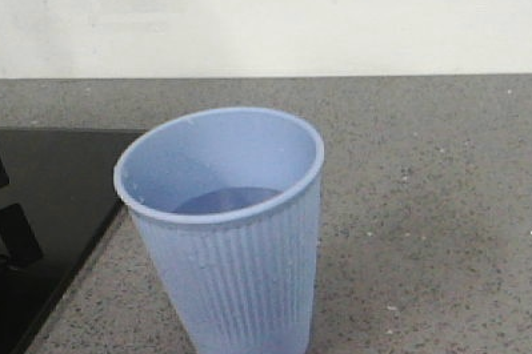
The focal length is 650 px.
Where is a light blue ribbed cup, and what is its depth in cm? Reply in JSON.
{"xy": [228, 250], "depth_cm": 23.4}
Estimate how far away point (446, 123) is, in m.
0.457
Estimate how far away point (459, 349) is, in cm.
30.4
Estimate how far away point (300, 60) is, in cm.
53.9
